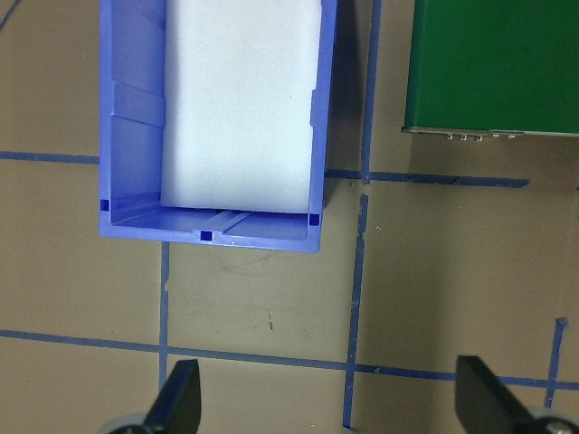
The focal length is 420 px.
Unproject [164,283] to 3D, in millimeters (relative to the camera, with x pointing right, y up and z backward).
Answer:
(-165, -85, -535)

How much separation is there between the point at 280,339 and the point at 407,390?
0.170 meters

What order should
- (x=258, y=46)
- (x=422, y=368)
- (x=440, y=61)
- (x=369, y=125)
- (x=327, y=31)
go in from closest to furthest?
(x=327, y=31) < (x=440, y=61) < (x=258, y=46) < (x=369, y=125) < (x=422, y=368)

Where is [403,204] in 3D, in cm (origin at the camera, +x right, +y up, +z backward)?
(12.9, 1.5, -49.1)

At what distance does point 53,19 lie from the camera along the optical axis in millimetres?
505

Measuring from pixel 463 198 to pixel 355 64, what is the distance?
0.198 m

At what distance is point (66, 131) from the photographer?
0.522 m

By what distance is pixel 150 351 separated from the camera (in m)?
0.550

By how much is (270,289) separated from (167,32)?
31.9cm

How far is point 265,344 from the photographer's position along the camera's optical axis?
0.531m

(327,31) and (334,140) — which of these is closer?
(327,31)

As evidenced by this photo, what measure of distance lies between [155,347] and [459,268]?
39.6 cm

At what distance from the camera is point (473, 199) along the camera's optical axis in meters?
0.482

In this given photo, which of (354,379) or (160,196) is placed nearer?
(160,196)

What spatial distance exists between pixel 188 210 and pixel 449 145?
30.8 centimetres

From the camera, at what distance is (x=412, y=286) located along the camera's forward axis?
0.502 meters

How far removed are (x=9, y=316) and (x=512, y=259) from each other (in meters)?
0.650

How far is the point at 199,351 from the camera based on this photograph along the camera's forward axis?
543 mm

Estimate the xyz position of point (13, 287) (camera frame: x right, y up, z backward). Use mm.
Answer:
(-375, -93, -558)

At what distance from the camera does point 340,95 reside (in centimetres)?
48.2

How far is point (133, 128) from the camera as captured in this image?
41.1 centimetres

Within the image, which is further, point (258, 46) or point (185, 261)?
point (185, 261)

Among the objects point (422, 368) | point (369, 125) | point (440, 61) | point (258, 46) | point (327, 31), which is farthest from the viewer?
point (422, 368)
